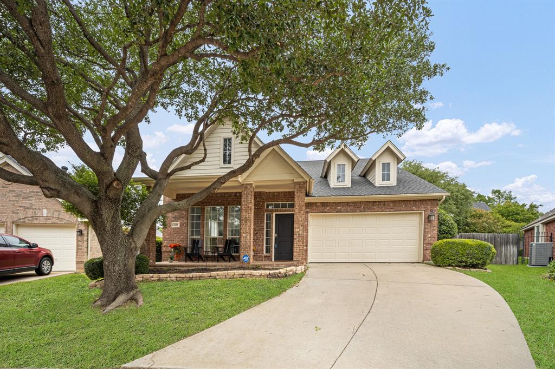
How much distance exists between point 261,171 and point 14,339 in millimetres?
8051

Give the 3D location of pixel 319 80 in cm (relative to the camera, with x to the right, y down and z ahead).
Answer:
(97, -240, 743)

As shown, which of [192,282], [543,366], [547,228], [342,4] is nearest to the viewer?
[543,366]

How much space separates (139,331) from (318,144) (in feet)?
21.2

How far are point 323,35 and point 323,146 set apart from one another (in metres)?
3.17

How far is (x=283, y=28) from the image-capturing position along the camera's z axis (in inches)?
212

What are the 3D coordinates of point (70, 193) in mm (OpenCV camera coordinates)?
(-4285, 196, 6668)

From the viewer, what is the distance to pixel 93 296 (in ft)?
25.1

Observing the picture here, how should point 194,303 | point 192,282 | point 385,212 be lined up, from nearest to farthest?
1. point 194,303
2. point 192,282
3. point 385,212

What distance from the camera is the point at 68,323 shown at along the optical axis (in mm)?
6051

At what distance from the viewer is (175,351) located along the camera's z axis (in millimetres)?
4805

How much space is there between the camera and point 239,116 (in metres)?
10.1

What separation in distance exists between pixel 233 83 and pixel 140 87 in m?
3.49

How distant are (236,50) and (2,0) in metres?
4.31

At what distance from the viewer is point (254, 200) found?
45.5ft

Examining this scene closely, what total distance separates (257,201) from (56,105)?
8.79 metres

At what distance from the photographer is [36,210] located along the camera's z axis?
1423cm

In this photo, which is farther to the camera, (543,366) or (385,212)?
(385,212)

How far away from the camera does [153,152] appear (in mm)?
13672

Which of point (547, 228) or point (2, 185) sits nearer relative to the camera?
point (2, 185)

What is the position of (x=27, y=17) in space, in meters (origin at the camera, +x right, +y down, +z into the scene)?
(-5.08, -3.41, 6.57)

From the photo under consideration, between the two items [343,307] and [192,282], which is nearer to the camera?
[343,307]

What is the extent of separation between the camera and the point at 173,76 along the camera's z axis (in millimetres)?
10164
